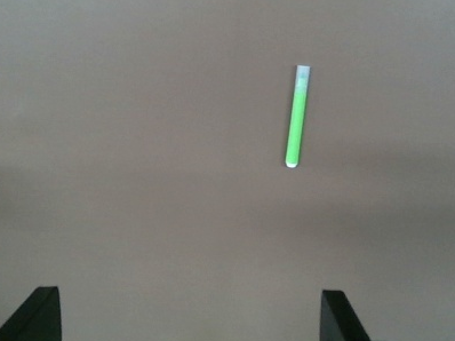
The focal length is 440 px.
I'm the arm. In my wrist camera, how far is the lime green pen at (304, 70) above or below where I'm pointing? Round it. 10 cm up.
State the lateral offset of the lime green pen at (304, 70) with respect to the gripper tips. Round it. 11 cm right.
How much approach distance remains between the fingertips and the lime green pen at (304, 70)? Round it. 40 cm.
